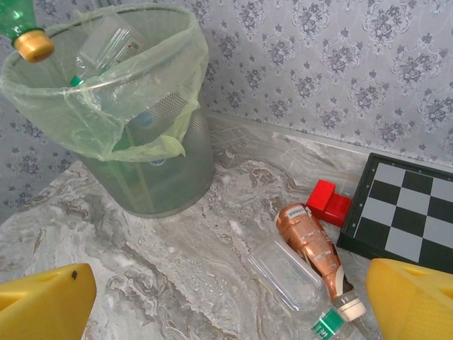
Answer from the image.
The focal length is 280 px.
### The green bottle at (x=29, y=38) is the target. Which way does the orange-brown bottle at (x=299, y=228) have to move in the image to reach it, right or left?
Left

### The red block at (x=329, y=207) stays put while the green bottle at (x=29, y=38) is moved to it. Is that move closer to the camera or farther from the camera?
Farther

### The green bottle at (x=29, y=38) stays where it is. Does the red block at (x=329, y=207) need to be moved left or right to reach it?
Left

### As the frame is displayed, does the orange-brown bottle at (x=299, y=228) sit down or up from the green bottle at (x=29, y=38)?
Down

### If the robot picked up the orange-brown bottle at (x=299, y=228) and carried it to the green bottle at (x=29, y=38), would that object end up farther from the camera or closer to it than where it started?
Closer

